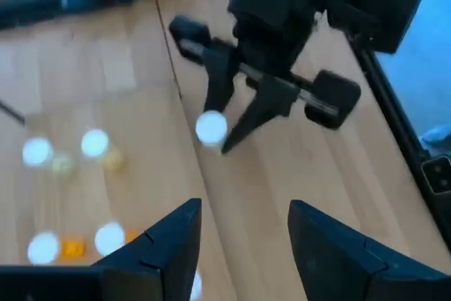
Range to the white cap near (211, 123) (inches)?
roughly 9.6 inches

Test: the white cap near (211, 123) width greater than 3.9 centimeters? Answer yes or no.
no

